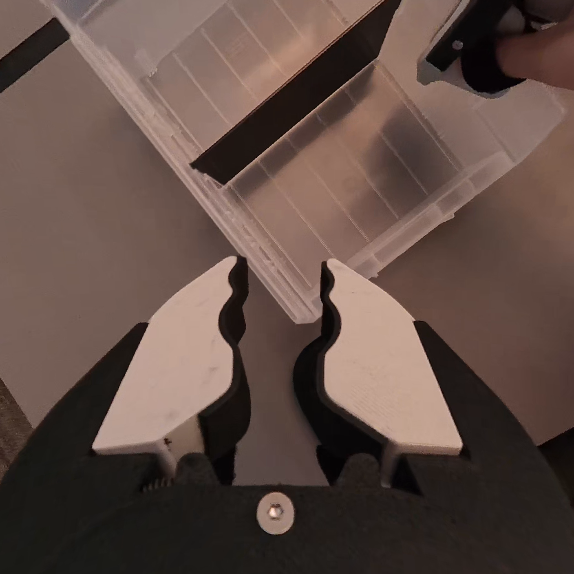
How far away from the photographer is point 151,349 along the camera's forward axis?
3.32 inches

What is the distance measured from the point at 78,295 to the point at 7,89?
0.218 meters

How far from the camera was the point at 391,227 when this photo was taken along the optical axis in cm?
30.8

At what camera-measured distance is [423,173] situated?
305 mm

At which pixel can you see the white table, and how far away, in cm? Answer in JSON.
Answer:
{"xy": [43, 232], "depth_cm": 33.4}

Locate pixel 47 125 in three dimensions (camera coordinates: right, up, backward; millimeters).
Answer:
(-239, 162, -326)

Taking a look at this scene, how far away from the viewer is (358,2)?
0.295 m

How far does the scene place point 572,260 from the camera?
11.81 inches

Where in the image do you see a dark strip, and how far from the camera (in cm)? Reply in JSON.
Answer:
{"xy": [13, 71], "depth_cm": 32.5}

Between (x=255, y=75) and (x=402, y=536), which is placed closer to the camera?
(x=402, y=536)

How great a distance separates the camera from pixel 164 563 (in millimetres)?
45

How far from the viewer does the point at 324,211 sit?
12.33 inches

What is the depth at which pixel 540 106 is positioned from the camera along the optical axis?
21.6 cm

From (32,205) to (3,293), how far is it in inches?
3.83

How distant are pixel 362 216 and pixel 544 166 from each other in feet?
0.548

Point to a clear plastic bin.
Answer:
(373, 173)

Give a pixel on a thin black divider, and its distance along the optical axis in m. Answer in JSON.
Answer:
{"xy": [301, 96], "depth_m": 0.253}

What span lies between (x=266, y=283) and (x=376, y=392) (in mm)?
159

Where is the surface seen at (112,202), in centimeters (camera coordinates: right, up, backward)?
(-17.4, 8.5, -32.7)
